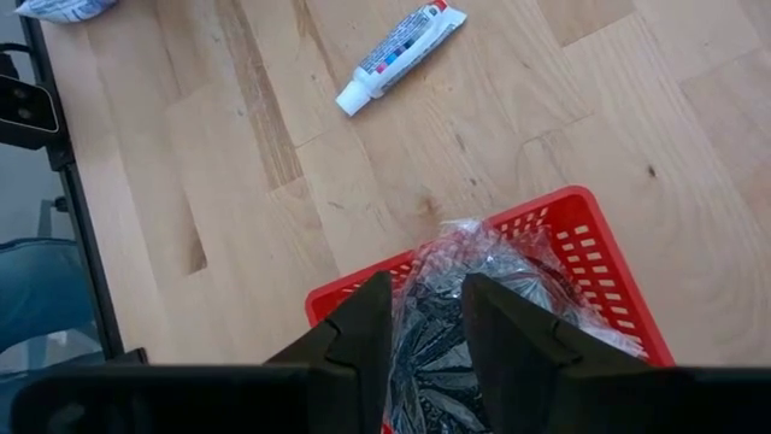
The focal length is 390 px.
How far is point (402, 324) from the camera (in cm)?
18.0
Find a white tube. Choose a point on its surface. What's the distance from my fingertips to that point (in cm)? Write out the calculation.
Where the fingertips would meet: pixel (426, 288), depth ≈ 10.9 cm
White tube: pixel (424, 29), depth ≈ 24.9 cm
Ahead = object depth − fingertip depth = 24.9 − 10.9 = 14.0 cm
Right of the fingertips ≈ 1.3 cm
Down from the fingertips ≈ -14.2 cm
Distance = √(ahead² + right² + down²) = √(14.0² + 1.3² + (-14.2)²) = 20.0 cm
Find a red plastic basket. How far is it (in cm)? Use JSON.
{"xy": [566, 210], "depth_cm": 19.3}
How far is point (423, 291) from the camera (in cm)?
18.4
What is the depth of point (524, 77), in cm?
24.7
